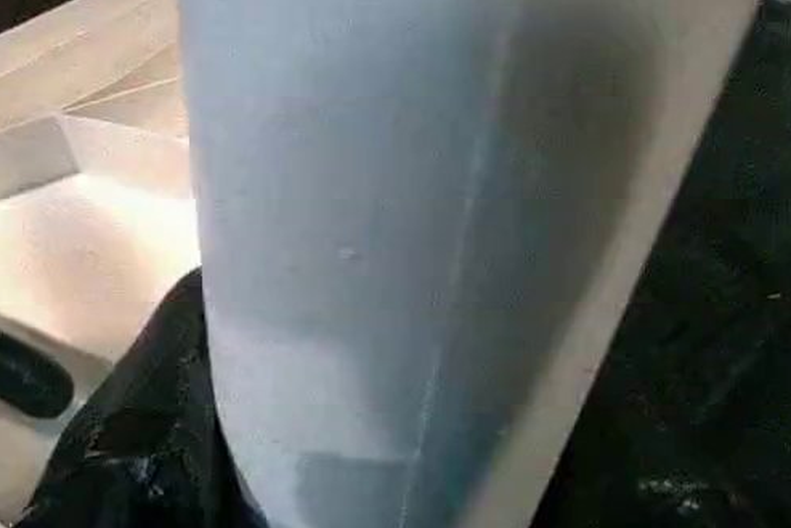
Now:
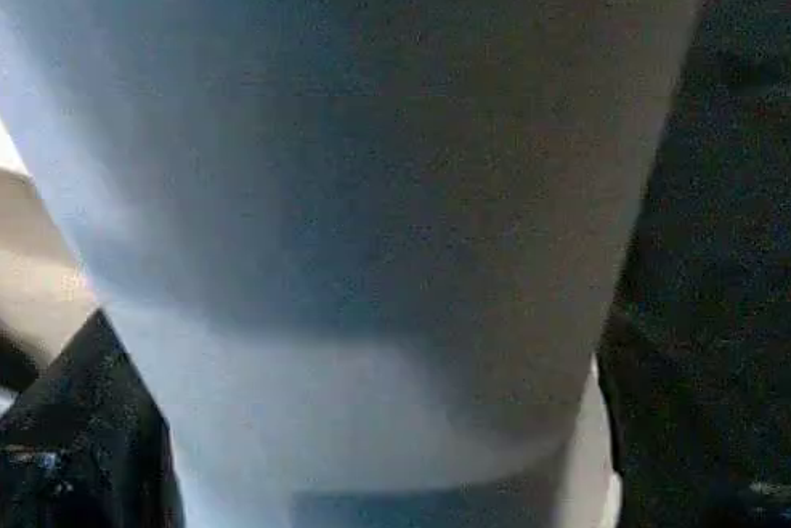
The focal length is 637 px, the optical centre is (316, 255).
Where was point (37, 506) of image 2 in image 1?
on the gripper
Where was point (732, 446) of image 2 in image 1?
on the gripper
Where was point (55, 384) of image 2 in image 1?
on the gripper
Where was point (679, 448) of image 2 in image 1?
on the gripper
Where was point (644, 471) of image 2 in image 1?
on the gripper
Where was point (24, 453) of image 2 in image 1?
on the gripper
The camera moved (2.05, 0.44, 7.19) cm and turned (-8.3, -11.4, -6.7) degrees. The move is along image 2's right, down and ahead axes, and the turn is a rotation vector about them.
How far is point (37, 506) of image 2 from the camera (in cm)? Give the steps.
Match in image 1: it moves with the camera, so can't triangulate
Depth: about 5.8 cm
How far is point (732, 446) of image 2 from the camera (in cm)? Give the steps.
Match in image 1: it moves with the camera, so can't triangulate
Depth: about 6.2 cm
